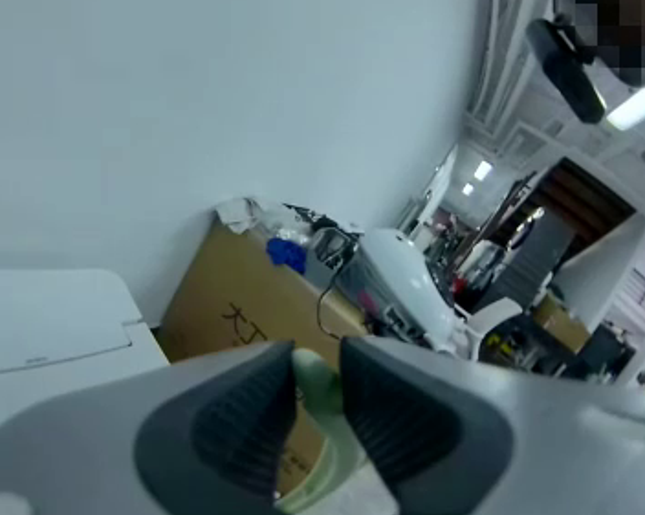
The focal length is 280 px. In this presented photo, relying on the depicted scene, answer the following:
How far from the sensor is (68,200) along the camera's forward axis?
0.419m

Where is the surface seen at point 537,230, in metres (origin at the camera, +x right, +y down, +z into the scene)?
(2.453, -0.220, 2.704)

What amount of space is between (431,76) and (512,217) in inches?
124.13

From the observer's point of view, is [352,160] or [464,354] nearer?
[352,160]

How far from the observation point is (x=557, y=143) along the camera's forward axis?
233.3 cm

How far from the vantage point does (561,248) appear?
102.00 inches

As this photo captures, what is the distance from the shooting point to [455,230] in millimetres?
4436

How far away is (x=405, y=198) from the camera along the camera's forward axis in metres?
2.998

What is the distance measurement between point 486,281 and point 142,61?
3663 mm

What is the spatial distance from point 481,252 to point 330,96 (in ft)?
12.107

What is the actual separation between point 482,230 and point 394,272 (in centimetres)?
414.3

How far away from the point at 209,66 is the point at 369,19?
0.601m

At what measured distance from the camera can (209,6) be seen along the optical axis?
0.361 meters

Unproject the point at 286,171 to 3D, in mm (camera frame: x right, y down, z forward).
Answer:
(-128, -307, 944)

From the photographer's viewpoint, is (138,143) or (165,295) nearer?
(138,143)

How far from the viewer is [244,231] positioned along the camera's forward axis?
2.506 feet

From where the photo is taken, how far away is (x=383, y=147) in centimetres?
151.9

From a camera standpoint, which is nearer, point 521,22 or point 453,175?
point 521,22

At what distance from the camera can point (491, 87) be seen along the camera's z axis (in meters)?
2.201

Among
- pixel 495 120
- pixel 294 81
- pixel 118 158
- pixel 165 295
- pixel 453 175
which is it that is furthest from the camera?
pixel 453 175

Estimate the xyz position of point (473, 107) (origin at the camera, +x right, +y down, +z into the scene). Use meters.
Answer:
(1.810, -1.693, 2.691)

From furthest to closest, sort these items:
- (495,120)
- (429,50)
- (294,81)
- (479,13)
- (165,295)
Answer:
1. (495,120)
2. (479,13)
3. (429,50)
4. (165,295)
5. (294,81)

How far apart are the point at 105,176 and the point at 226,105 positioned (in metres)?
0.319
